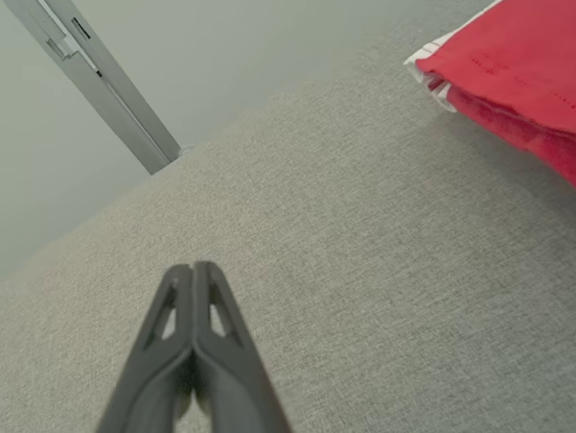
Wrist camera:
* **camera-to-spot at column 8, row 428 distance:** 28 cm.
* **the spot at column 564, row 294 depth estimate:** 21 cm.
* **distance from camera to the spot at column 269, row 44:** 75 cm.
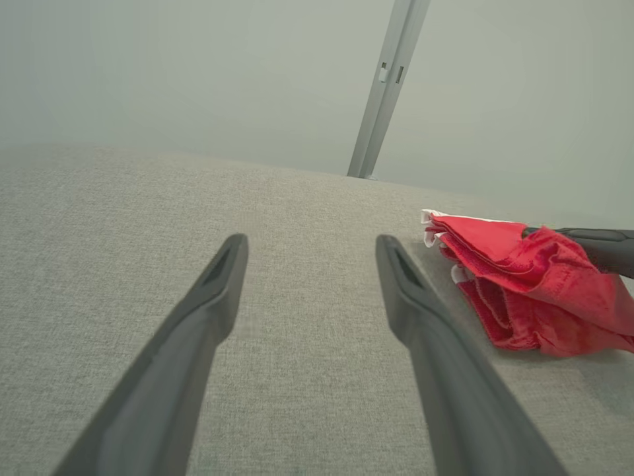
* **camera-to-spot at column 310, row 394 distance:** 20 cm.
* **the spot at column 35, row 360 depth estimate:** 18 cm.
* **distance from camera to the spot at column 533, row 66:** 71 cm.
